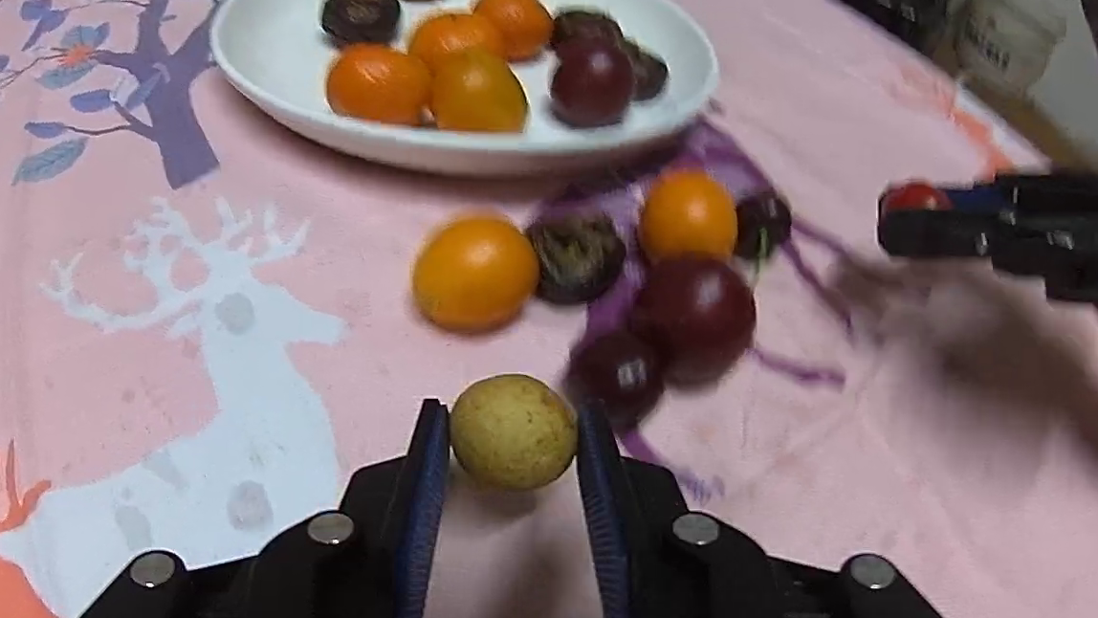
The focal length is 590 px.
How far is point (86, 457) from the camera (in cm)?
13.5
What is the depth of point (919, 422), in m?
0.178
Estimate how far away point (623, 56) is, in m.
0.241
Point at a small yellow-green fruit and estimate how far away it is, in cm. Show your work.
Location: (515, 431)
Edge pixels: (513, 374), (513, 492)
Span in pixels = 492 − 374 = 118 px
True span ≈ 2.5 cm
Depth = focal length × true span / span in pixels = 590 × 2.5 / 118 = 12.5 cm
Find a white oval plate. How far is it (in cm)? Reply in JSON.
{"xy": [271, 46], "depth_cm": 27.0}
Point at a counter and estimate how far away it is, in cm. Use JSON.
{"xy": [854, 103], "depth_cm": 33.4}
